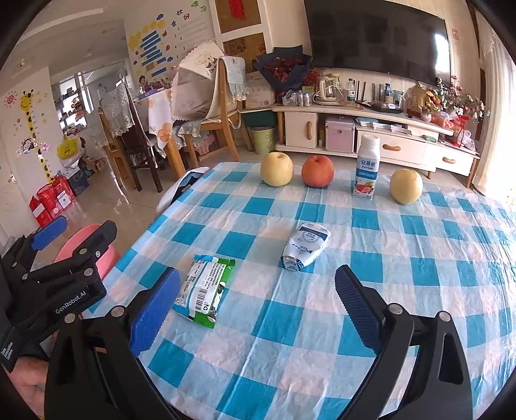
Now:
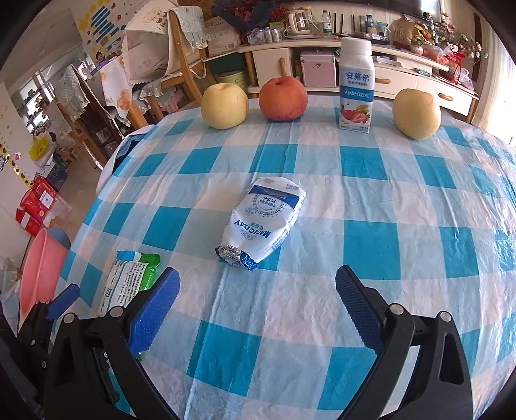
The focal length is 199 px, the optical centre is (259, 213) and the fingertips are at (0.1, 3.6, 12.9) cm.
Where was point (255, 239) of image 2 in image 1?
[304, 254]
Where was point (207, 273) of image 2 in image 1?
[270, 273]
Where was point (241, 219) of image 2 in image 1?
[295, 243]
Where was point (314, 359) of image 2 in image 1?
[335, 321]
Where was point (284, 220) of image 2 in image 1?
[319, 246]
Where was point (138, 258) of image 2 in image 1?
[216, 261]
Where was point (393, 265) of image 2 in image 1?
[378, 275]
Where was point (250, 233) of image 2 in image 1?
[301, 251]
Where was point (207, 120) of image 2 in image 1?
[265, 178]
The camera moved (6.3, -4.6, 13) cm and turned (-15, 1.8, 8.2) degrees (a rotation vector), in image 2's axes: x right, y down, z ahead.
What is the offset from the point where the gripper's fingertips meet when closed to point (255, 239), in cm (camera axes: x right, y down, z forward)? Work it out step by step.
Same point in image 1: (304, 254)
Lens distortion: small
With the camera's turn undone = (304, 254) rotated by (15, -1.8, -8.2) degrees = (298, 195)
Parallax in y = 195 − 239 = -44 px
Pixels from centre = 195 − 213 = -18 px
Depth = (focal length × move down − pixels from centre × move ahead) ÷ parallax = (199 × (-4.6) − (-18) × 13) ÷ (-44) = (-915.4 − (-234)) ÷ (-44) = -681.4 ÷ (-44) = 15.5 cm
Right of the camera = (x − centre x) × depth ÷ focal length = (255 − 259) × 15.5 ÷ 199 = -0.3 cm
Down from the camera = (y − centre y) × depth ÷ focal length = (239 − 213) × 15.5 ÷ 199 = 2.0 cm
Offset = (right, down, depth) − fingertips = (-0.3, 2.0, 15.5) − (0.1, 3.6, 12.9) = (-0.4, -1.6, 2.6) cm
Would closing now pinch that exact spot? no
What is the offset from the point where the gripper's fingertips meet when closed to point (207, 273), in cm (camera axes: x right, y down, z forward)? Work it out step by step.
Same point in image 1: (270, 273)
Lens distortion: small
With the camera's turn undone = (270, 273) rotated by (15, -1.8, -8.2) degrees = (268, 218)
Parallax in x = 268 − 207 = 61 px
Pixels from centre = 268 − 259 = 9 px
Depth = (focal length × move right − pixels from centre × move ahead) ÷ parallax = (199 × 6.3 − 9 × 13) ÷ 61 = (1253.7 − 117) ÷ 61 = 1136.7 ÷ 61 = 18.6 cm
Right of the camera ≈ -5.1 cm
Down from the camera ≈ 5.8 cm
Offset = (right, down, depth) − fingertips = (-5.1, 5.8, 18.6) − (0.1, 3.6, 12.9) = (-5.2, 2.2, 5.7) cm
Would closing now pinch that exact spot? no
